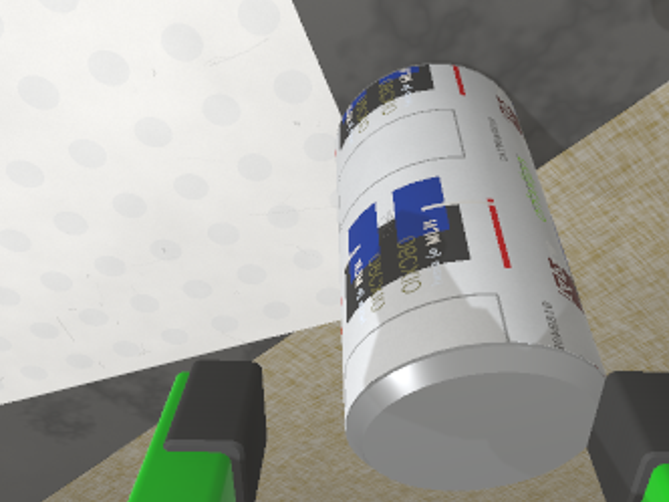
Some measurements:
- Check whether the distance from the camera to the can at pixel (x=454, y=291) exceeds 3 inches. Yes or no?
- Yes.
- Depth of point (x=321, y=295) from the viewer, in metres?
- 0.308 metres.
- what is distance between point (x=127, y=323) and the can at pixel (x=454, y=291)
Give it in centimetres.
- 21.0 centimetres.
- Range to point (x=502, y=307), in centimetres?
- 14.8 centimetres.
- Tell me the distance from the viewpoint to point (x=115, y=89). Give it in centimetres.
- 23.1 centimetres.
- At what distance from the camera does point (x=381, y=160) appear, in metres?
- 0.196 metres.
